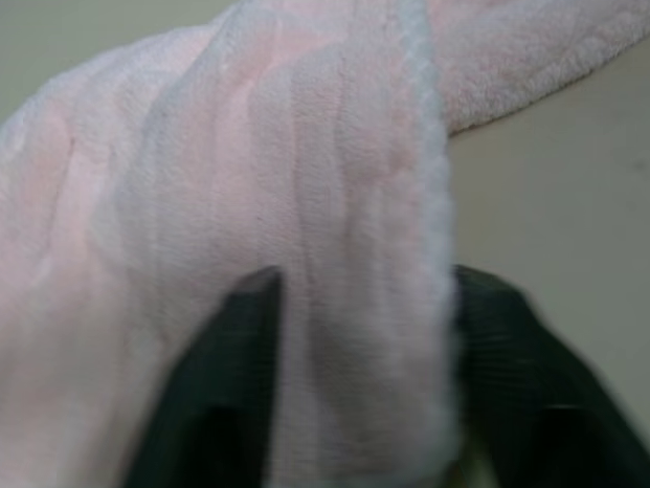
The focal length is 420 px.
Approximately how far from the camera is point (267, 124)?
108 mm

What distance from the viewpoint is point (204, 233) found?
104mm

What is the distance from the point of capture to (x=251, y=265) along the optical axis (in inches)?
4.01

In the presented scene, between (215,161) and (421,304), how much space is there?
0.215ft

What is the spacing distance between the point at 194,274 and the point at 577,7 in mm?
126

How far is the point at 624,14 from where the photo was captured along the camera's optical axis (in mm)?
112

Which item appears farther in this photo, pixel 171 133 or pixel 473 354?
pixel 171 133

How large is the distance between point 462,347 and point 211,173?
0.074 metres

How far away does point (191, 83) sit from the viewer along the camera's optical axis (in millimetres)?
120

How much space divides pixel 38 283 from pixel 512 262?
4.81 inches

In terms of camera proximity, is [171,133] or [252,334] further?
[171,133]

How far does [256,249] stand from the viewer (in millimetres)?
103

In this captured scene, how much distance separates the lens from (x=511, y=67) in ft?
0.368

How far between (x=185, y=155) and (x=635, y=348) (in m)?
0.111

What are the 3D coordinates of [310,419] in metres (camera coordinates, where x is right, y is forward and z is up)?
(-0.003, 0.087, -0.037)

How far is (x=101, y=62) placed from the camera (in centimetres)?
14.5

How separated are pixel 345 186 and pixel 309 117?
22 millimetres

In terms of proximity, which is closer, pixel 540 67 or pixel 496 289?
pixel 496 289

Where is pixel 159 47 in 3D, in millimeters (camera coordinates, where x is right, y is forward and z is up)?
(-58, 144, 69)

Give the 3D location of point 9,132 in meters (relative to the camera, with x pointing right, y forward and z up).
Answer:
(-0.098, 0.127, 0.035)

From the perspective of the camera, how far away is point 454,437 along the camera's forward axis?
77 mm
